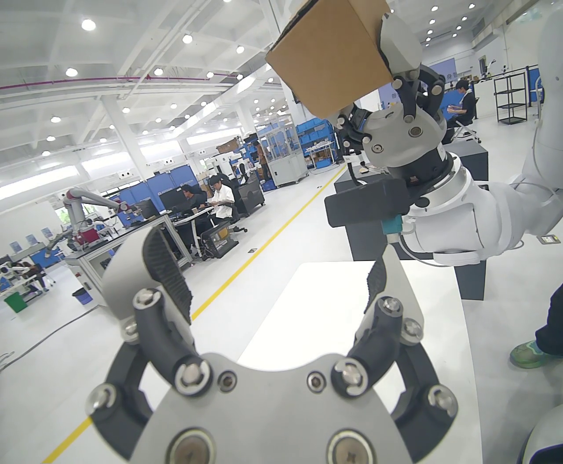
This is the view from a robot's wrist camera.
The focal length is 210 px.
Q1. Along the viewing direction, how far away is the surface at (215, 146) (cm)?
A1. 663 centimeters

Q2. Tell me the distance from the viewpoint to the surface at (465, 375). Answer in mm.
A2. 406 millimeters

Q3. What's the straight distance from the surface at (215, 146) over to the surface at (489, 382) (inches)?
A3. 289 inches

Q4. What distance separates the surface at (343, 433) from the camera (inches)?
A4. 2 inches

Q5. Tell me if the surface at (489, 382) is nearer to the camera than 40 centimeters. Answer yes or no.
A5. no

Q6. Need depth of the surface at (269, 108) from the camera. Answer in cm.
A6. 670 centimeters

